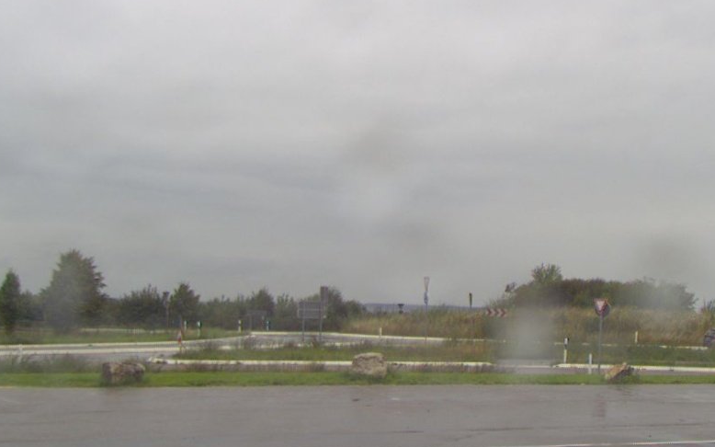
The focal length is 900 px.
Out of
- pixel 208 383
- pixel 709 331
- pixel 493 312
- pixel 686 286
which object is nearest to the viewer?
pixel 208 383

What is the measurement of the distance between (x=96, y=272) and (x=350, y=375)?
45.9 metres

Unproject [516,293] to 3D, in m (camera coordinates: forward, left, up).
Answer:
(77.75, -13.87, -5.90)

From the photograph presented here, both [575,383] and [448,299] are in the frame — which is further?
[448,299]

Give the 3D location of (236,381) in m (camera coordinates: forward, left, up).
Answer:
(17.97, 2.40, -3.04)

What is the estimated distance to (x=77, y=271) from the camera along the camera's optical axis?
61.1 metres

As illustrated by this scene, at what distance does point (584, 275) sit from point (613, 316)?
1657cm

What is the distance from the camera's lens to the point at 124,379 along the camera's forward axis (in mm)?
17875

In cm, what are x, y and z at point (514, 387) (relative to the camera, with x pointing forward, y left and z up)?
(1720, -305, -306)

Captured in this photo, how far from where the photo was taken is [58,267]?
6068 centimetres

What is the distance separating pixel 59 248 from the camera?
61863 millimetres

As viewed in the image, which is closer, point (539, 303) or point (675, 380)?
point (675, 380)

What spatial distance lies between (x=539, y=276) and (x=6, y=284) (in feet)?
141

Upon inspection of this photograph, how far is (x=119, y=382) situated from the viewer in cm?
1767

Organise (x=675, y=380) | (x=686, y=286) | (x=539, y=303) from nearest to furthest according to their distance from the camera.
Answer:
(x=675, y=380) < (x=539, y=303) < (x=686, y=286)

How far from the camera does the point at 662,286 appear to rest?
74925 mm

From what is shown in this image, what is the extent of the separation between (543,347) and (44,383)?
3253 cm

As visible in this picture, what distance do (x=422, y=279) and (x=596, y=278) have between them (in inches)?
1250

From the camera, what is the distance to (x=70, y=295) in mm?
59685

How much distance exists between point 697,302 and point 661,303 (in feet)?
32.8

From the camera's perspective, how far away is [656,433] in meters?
11.5

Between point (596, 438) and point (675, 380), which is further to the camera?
point (675, 380)

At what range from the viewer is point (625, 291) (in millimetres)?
72095
